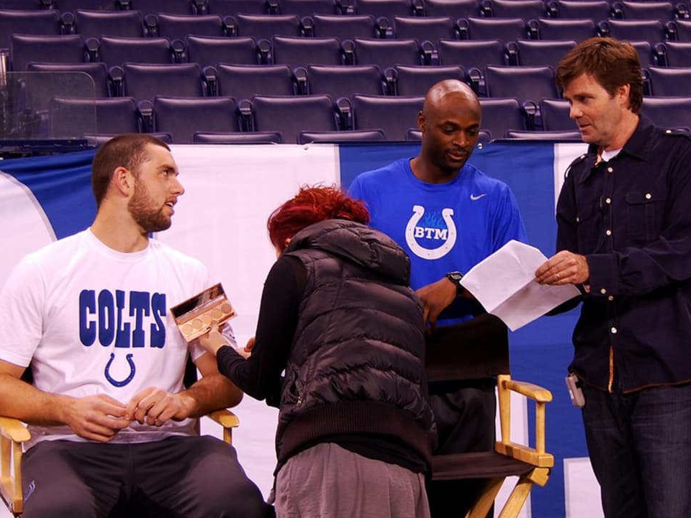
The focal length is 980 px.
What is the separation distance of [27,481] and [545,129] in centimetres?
431

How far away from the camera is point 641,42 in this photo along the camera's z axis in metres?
7.55

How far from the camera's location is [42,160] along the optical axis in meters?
3.73

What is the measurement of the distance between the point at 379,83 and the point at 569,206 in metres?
3.94

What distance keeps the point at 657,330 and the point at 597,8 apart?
642 centimetres

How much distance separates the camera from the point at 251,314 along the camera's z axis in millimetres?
3821

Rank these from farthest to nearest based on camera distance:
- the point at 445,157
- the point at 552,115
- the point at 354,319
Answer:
the point at 552,115 > the point at 445,157 > the point at 354,319

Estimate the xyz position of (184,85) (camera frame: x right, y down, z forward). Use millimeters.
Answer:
(-1008, -1090, 6143)

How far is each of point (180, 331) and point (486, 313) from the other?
2.86 ft

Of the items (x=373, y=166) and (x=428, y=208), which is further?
(x=373, y=166)

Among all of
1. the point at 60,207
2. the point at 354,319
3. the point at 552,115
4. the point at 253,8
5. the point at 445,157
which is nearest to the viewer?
the point at 354,319

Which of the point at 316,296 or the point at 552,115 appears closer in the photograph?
the point at 316,296

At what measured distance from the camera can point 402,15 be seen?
794 centimetres

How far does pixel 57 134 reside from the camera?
4.43m

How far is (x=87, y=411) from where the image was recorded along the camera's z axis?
259 centimetres

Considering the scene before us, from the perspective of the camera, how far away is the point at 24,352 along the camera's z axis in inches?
107

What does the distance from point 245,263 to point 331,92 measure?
2794mm

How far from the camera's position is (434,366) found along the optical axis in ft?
8.94

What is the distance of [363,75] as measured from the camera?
21.2 feet

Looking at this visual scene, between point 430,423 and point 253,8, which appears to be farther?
point 253,8

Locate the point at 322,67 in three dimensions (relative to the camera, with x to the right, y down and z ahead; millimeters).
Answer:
(-154, -1265, 6442)

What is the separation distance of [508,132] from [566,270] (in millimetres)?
3143

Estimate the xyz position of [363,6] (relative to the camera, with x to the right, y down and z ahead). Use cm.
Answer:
(14, -205, 792)
